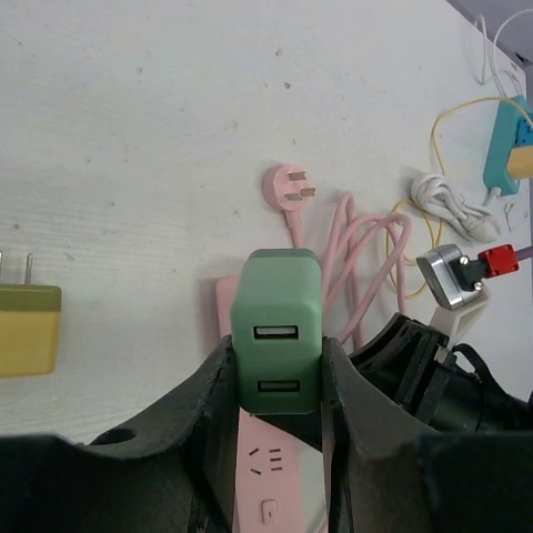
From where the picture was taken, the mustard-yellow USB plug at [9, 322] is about 8.0 inches away.
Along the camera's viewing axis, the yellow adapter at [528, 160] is 22.5 inches out.
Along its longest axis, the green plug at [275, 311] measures 2.1 inches.
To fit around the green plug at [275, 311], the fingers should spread 1.0 inches.
